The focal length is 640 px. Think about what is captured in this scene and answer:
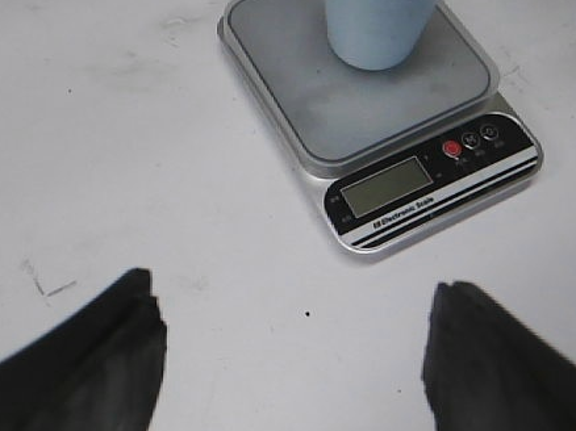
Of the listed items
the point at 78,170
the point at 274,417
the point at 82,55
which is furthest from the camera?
the point at 82,55

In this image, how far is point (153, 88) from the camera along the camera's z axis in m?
0.44

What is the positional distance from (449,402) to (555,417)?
3.3 cm

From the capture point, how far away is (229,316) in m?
0.38

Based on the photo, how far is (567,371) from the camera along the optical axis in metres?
0.09

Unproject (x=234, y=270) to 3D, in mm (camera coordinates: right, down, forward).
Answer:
(-32, 32, 390)

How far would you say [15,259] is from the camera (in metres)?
0.39

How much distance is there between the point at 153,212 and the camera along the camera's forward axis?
405 millimetres

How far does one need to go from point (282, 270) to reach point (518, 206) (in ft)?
0.51

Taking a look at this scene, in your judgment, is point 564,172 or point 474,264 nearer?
point 474,264

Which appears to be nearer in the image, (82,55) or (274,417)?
(274,417)

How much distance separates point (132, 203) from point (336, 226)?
0.13 meters

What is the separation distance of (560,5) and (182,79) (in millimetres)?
291

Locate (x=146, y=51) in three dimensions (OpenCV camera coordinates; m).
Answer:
(-0.101, -0.117, 0.457)

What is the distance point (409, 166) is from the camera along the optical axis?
395mm

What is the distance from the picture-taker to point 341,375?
0.36m

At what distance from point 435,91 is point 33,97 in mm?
268

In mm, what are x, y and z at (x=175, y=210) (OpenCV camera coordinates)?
(-70, -3, 405)

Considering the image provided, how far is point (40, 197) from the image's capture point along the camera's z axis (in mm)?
408

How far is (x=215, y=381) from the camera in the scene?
36.3 cm

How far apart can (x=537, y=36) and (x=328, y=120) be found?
7.55 inches

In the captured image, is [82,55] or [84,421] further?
[82,55]

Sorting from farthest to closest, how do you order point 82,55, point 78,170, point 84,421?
point 82,55 > point 78,170 > point 84,421
